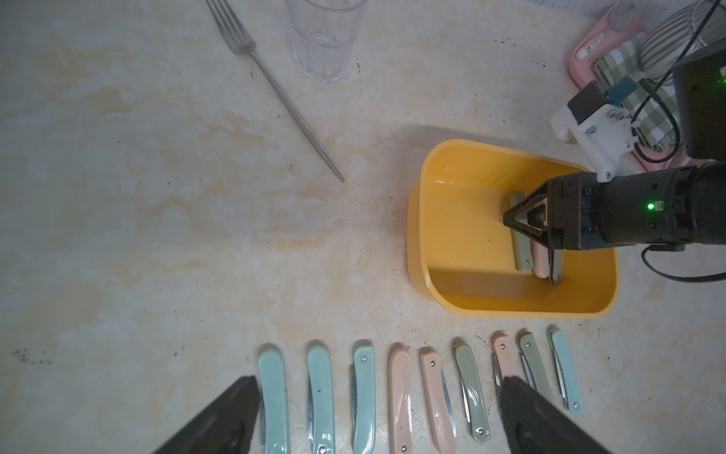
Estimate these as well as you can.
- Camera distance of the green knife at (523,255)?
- roughly 318 mm
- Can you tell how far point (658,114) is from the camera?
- roughly 423 mm
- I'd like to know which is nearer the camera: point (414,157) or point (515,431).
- point (515,431)
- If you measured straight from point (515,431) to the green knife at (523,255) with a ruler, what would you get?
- roughly 280 mm
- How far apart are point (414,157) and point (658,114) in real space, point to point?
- roughly 451 mm
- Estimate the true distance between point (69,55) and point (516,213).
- roughly 481 mm
